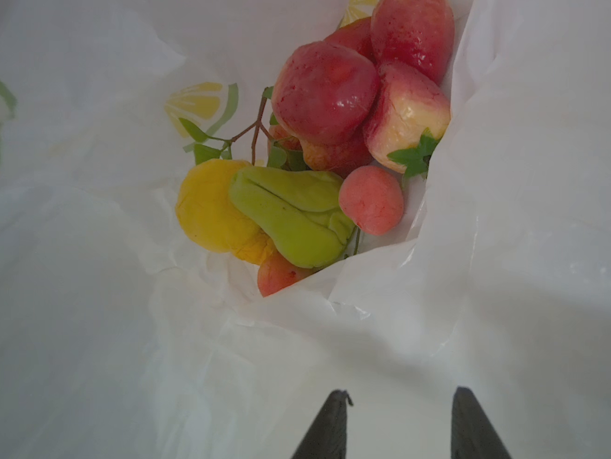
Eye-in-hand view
camera depth of the spot at pixel (284,268) (m) = 0.217
camera depth of the spot at pixel (382,155) (m) = 0.168
camera depth of the fake fruits at (325,126) (m) = 0.165
camera depth of the spot at pixel (394,13) (m) = 0.166
